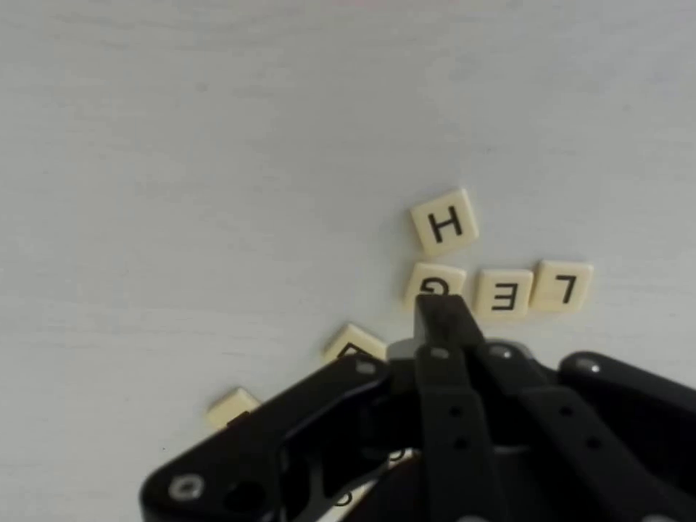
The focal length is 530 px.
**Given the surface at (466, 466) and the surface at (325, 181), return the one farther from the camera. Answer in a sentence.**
Between the surface at (466, 466) and the surface at (325, 181), the one lying at greater depth is the surface at (325, 181).

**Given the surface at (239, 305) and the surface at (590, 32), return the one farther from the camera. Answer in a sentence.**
Between the surface at (239, 305) and the surface at (590, 32), the one lying at greater depth is the surface at (239, 305).

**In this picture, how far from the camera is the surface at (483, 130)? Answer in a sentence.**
The depth of the surface at (483, 130) is 166 millimetres.

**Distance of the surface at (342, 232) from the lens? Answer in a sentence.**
Measured from the camera, the surface at (342, 232) is 179 millimetres away.

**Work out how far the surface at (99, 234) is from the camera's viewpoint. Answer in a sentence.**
From where the picture was taken, the surface at (99, 234) is about 176 millimetres away.

